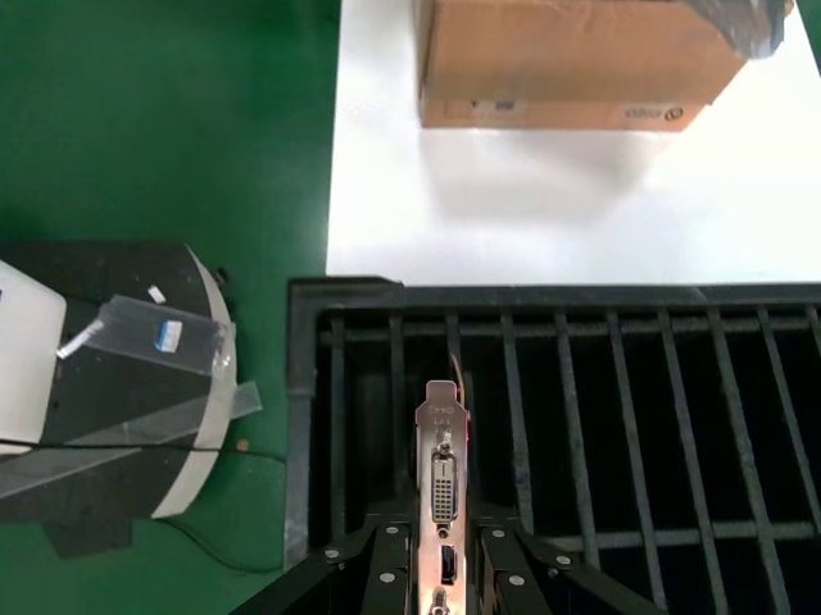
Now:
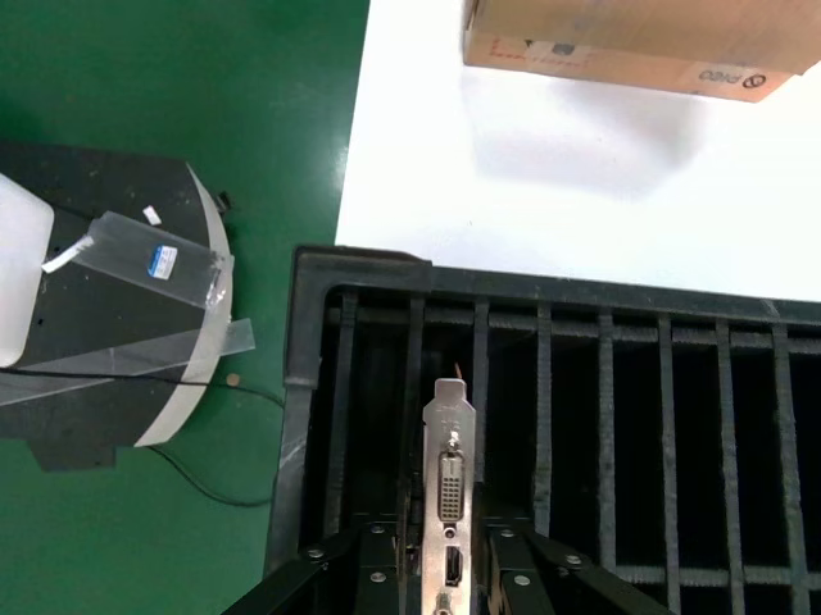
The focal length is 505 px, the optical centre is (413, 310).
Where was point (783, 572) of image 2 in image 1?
[748, 525]
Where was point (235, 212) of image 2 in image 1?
[233, 285]
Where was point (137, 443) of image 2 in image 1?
[154, 514]
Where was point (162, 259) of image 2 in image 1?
[168, 333]
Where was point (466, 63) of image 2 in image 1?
[424, 126]
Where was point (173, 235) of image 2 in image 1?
[177, 310]
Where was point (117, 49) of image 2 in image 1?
[116, 151]
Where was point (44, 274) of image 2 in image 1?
[58, 360]
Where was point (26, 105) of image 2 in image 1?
[35, 209]
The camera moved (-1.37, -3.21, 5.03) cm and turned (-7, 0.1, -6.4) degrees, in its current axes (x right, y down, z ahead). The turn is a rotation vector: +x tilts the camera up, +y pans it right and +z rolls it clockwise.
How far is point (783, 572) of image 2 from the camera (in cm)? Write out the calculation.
Same point in image 1: (748, 525)
Lens distortion: small
Without the rotation = (748, 525) rotated by (7, -0.1, 6.4) degrees = (710, 489)
Shift in y = 489 - 572 = -83 px
Pixels from centre = 489 - 310 = 179 px
Depth = (focal length × move down - pixels from centre × move ahead) / shift = (505 × (-3.21) - 179 × 5.03) / (-83) = (-1621.05 - 900.37) / (-83) = -2521.42 / (-83) = 30.4 cm
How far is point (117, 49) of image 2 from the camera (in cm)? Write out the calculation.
Same point in image 1: (116, 151)
Lens distortion: small
Without the rotation = (116, 151) rotated by (7, -0.1, 6.4) degrees = (123, 45)
Shift in x = 123 - 117 = 6 px, too small to triangulate
Depth ≈ 117.6 cm
